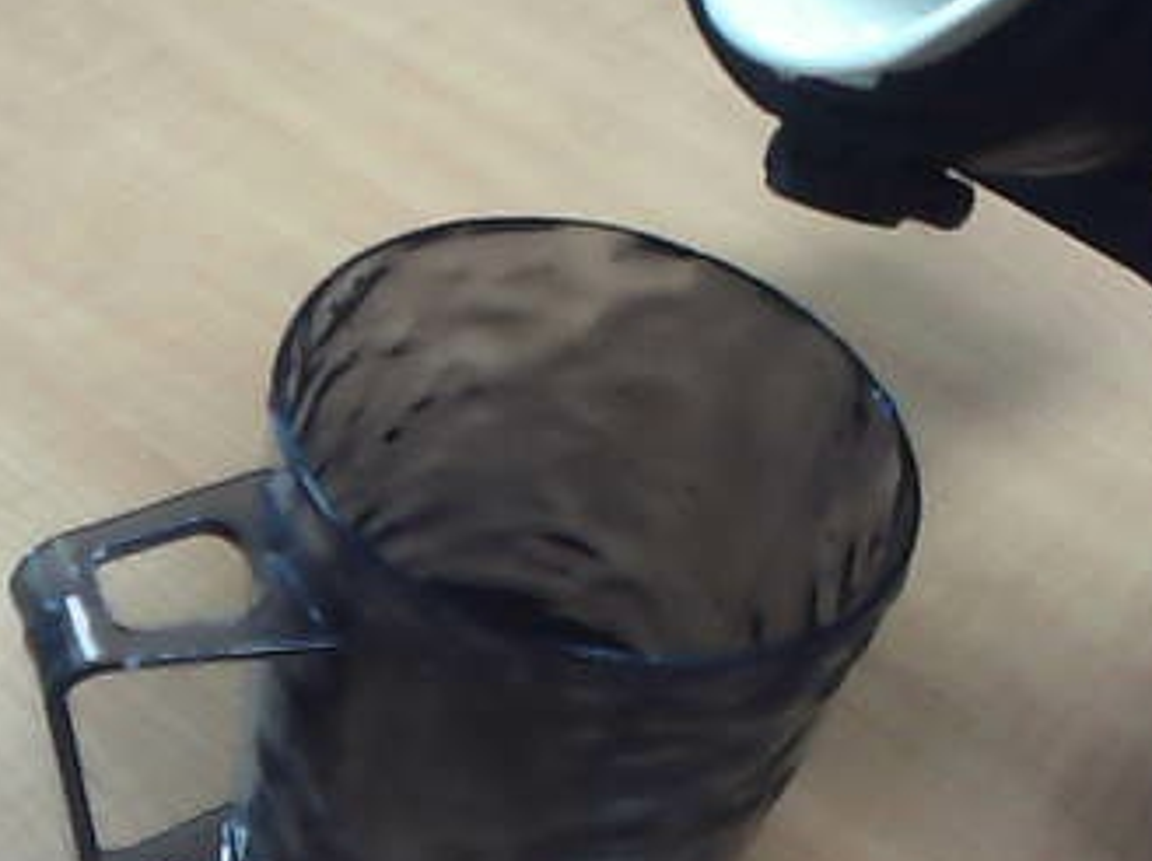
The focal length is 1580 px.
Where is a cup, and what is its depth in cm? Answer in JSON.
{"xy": [579, 530], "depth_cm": 24.1}
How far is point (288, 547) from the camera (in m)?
0.173
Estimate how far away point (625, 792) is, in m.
0.172
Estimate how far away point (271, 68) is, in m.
0.407
